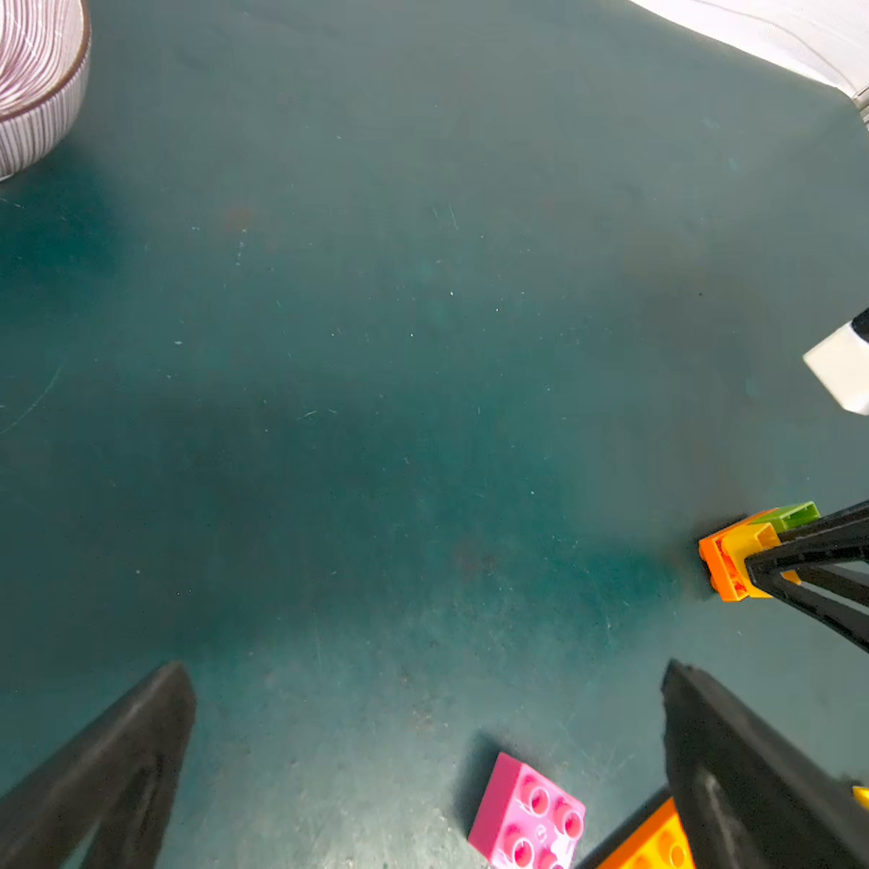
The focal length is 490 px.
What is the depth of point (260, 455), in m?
0.20
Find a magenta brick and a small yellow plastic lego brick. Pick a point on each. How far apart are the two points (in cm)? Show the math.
Magenta brick: at (528, 828), depth ≈ 17.6 cm
Small yellow plastic lego brick: at (658, 834), depth ≈ 20.3 cm
Gap across the image ≈ 6.5 cm
Depth gap = 20.3 − 17.6 = 2.7 cm
Total distance = √(gap across the image² + depth gap²) = √(6.5² + 2.7²) = 7.0 cm
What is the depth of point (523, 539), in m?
0.23
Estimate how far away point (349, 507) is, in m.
0.21
